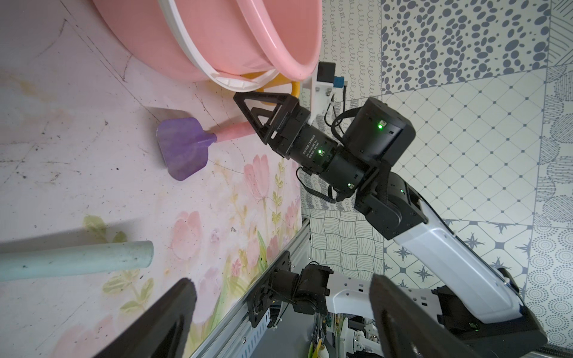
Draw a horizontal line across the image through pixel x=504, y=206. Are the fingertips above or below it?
below
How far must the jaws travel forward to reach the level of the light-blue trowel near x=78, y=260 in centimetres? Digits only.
5.6
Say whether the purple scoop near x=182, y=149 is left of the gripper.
yes
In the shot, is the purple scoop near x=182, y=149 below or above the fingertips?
above
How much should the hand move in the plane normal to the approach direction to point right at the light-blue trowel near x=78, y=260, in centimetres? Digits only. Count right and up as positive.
[-16.9, -4.6]
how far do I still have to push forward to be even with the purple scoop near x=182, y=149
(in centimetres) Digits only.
19.8
